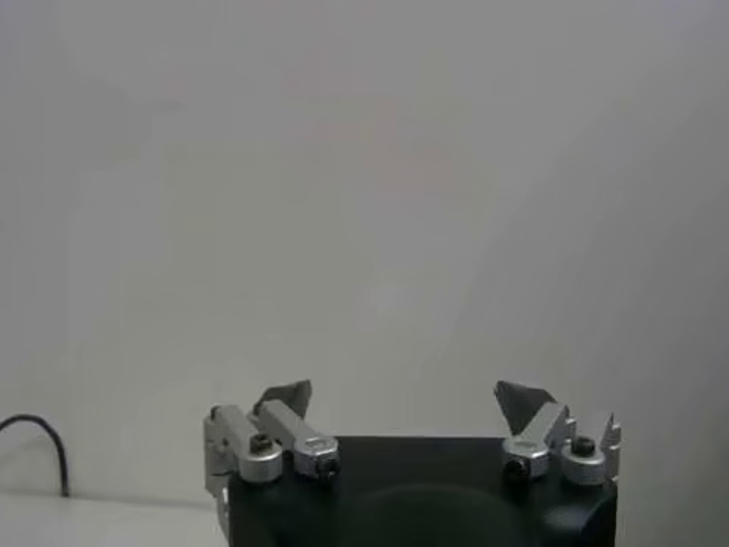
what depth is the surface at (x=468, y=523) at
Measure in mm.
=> Somewhere near 122 millimeters.
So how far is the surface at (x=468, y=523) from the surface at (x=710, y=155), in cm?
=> ~50.9 centimeters
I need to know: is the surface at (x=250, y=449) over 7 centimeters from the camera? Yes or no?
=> Yes.
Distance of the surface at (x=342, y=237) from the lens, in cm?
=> Close to 52.6 centimeters.
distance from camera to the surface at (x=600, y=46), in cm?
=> Estimated at 48.0 centimeters.
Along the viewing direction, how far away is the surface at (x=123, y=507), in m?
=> Roughly 0.571 meters.
